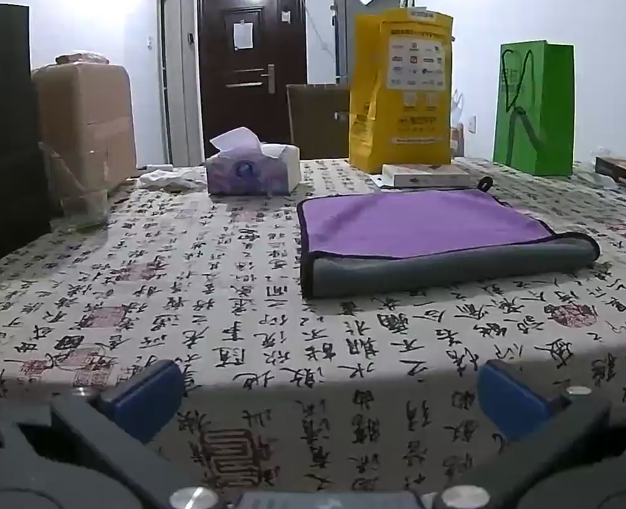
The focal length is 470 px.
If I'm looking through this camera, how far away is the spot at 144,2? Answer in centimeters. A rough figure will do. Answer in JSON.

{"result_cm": 299}

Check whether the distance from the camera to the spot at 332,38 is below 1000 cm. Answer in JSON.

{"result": true}

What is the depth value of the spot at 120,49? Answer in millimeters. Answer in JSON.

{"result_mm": 2653}

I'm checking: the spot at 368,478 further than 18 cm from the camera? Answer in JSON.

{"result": true}

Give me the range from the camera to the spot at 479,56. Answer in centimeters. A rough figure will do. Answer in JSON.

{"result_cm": 200}

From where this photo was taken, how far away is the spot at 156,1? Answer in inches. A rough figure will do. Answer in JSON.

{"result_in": 129}

